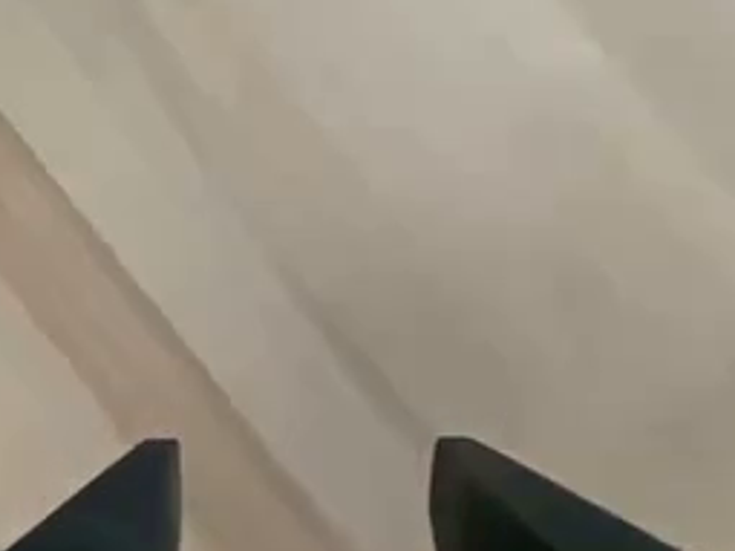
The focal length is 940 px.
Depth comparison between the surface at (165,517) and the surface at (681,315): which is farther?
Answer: the surface at (681,315)
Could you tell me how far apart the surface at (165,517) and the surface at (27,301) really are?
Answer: roughly 11.9cm
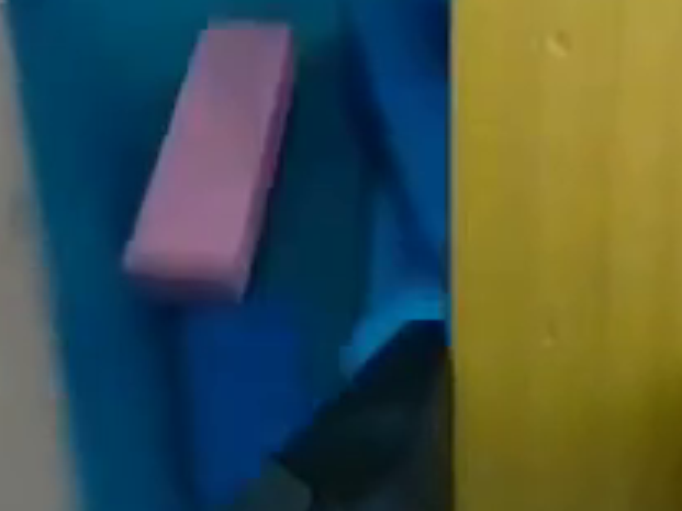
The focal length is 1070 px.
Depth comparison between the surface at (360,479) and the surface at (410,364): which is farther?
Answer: the surface at (410,364)
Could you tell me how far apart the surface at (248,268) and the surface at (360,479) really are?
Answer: roughly 16.7cm
